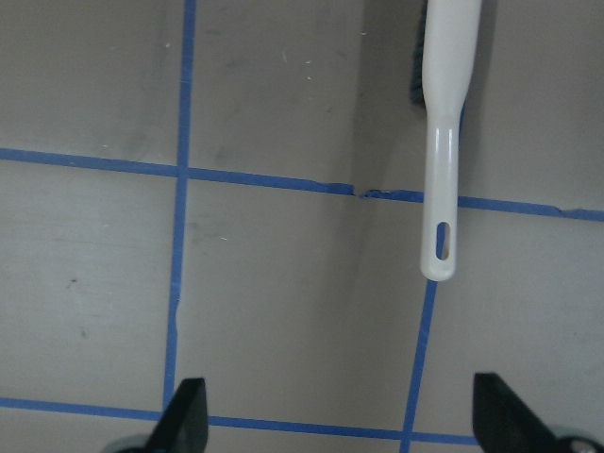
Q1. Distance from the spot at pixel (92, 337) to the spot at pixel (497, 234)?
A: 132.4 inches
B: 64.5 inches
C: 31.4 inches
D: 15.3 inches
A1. D

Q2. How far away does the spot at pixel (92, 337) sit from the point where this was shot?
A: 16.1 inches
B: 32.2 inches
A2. A

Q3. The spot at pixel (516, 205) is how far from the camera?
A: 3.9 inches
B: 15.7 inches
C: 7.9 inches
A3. B

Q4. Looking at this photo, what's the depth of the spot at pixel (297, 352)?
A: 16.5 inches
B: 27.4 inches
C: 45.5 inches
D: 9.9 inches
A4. A

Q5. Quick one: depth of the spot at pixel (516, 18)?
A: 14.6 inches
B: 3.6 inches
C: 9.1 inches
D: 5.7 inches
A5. A

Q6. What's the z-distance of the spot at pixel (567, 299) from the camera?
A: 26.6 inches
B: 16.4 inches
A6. B

